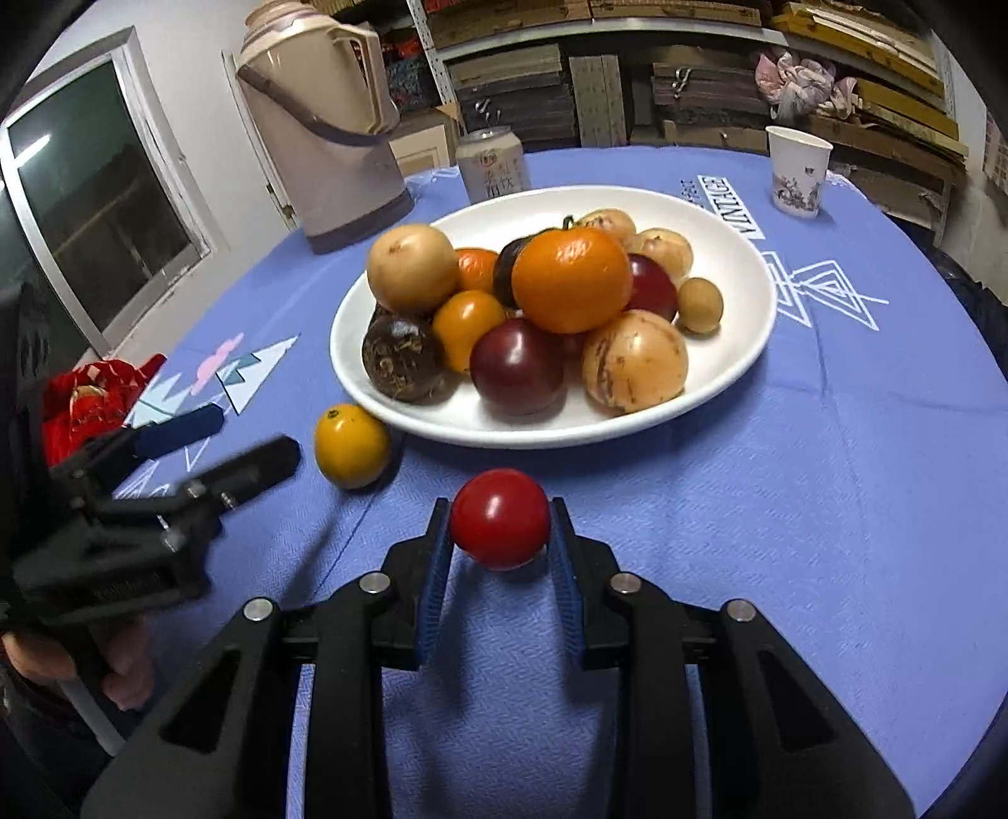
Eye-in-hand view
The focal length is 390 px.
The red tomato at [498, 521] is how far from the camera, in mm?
106 millimeters

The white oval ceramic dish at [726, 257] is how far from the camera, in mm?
192 millimeters

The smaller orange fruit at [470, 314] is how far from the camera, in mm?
171 millimeters

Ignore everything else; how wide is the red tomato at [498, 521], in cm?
3.0 centimeters

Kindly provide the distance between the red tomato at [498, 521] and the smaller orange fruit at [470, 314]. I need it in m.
0.101 meters

